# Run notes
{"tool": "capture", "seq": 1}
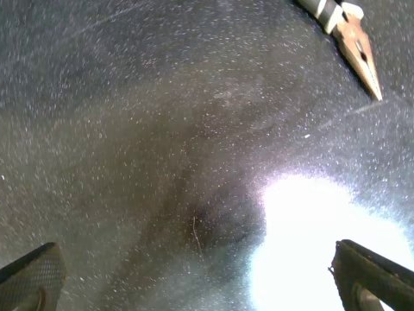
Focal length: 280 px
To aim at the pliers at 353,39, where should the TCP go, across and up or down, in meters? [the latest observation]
right: 0.120 / up: 0.059

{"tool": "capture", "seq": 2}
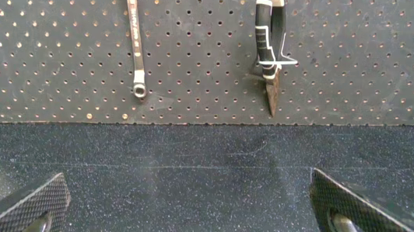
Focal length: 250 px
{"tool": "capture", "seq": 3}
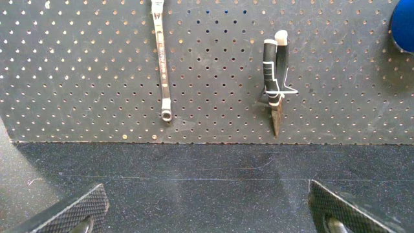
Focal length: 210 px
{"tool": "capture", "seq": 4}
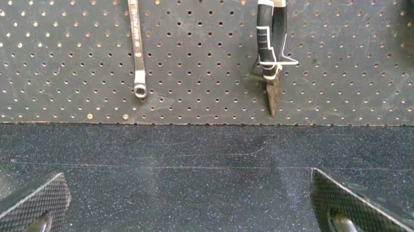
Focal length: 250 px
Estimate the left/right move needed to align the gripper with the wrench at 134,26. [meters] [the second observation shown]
left: 0.075

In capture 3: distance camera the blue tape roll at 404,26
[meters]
0.277

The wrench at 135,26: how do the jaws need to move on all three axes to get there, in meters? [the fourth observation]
left: 0.073 / up: 0.009 / forward: 0.238

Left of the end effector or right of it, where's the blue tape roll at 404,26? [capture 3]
right

